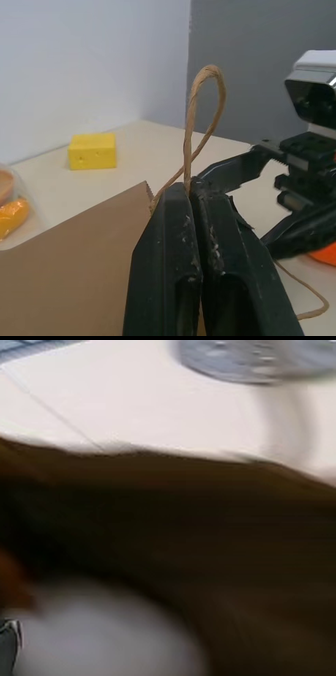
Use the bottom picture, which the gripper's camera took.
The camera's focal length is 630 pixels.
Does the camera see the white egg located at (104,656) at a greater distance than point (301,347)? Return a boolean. False
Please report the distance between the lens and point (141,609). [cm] 24.2
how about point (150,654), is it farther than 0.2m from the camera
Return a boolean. True
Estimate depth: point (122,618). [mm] 239
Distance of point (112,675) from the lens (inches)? 9.3
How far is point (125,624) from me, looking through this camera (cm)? 23.8
